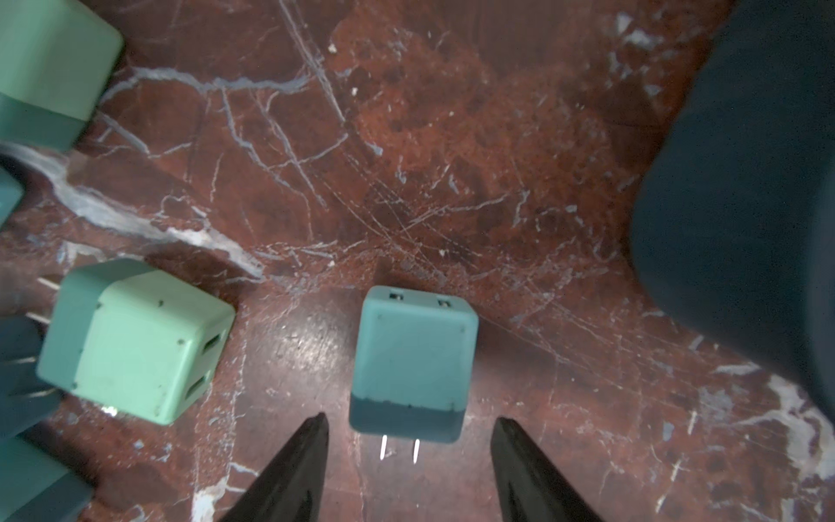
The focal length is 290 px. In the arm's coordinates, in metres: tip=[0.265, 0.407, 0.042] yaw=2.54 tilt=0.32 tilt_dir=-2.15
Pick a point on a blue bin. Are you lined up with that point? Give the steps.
Blue bin: pixel (744, 181)
Where the gripper would land: (409, 417)
Offset right in the picture ≈ 0.078 m
Offset up in the picture ≈ 0.072 m
Picture right, in the arm's axes = (cos(yaw), sin(yaw)) = (cos(2.54), sin(2.54)) = (-0.824, 0.566)
Picture up, in the arm's axes = (-sin(yaw), cos(yaw)) = (-0.566, -0.824)
Move = offset right · picture right + offset up · picture up = 0.078 · (-0.824, 0.566) + 0.072 · (-0.566, -0.824) = (-0.105, -0.015) m
Goal = tip + move = (0.265, 0.407) + (-0.105, -0.015) = (0.160, 0.392) m
Distance to move = √((-0.105)² + (-0.015)²) = 0.106 m
Lined up (within 0.02 m)? 0.106 ≥ 0.02, so no
